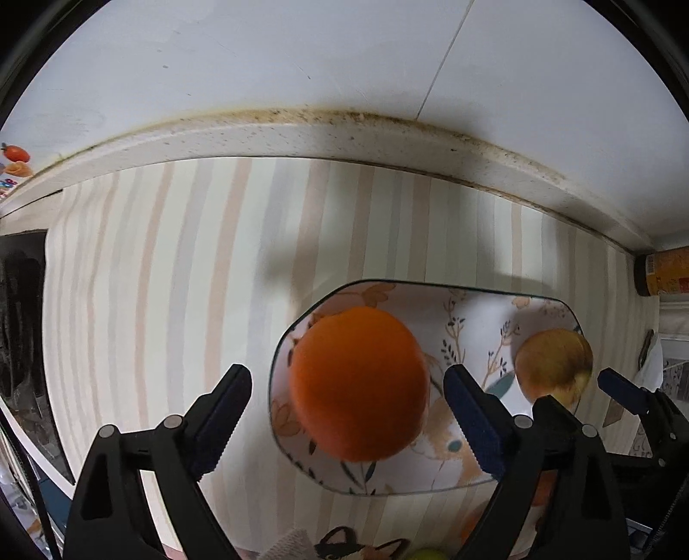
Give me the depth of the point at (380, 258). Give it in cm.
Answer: about 18.7 cm
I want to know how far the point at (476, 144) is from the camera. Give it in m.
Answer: about 0.151 m
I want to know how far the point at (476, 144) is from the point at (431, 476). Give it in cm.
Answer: about 25.0 cm
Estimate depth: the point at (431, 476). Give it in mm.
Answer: about 162 mm
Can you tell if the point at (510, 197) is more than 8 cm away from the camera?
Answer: yep
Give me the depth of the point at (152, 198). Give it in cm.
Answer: about 18.0 cm
